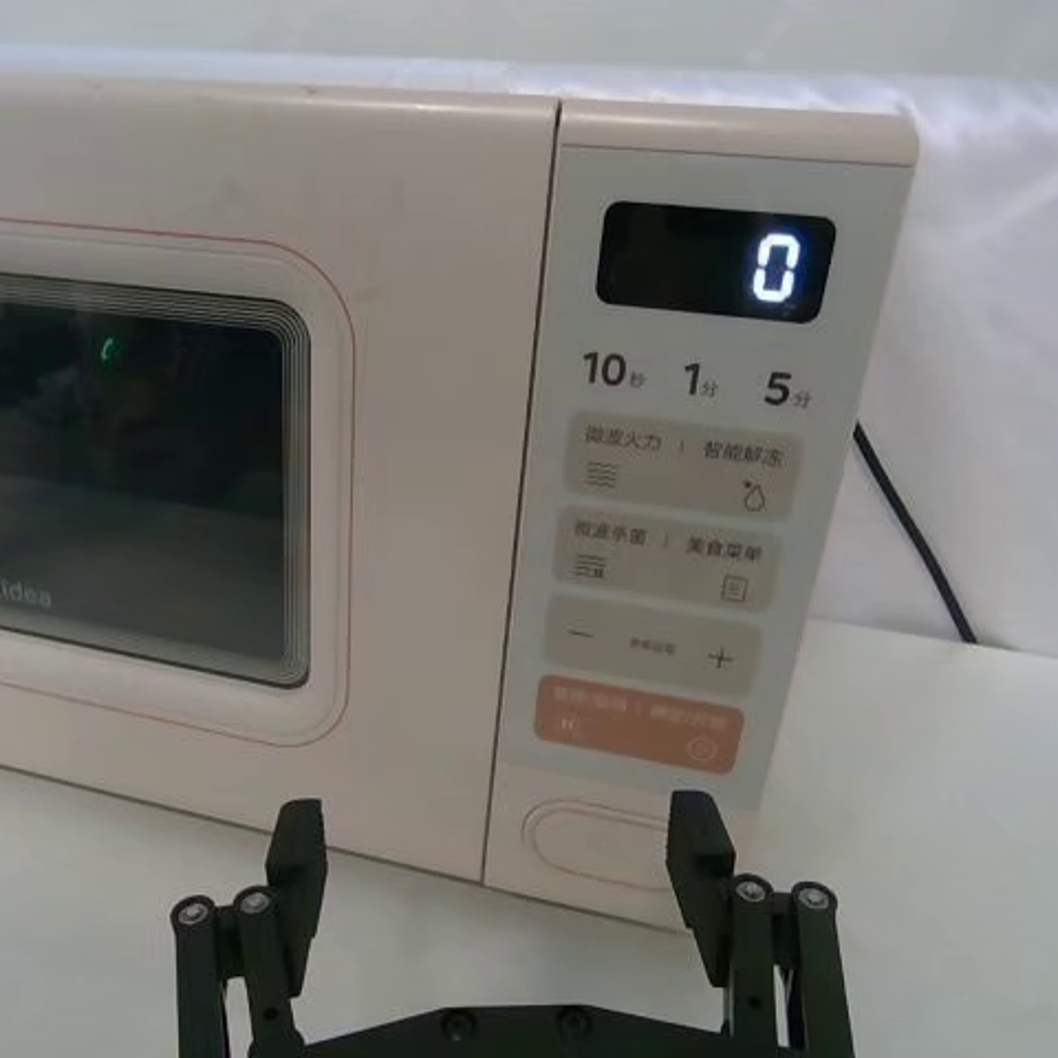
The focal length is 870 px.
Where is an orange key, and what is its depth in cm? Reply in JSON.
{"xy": [640, 719], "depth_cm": 25.4}
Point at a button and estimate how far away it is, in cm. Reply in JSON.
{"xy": [602, 838], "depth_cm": 27.2}
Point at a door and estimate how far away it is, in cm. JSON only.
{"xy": [14, 452], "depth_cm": 28.5}
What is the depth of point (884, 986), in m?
0.28
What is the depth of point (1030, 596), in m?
0.50
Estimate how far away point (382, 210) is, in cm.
22.0
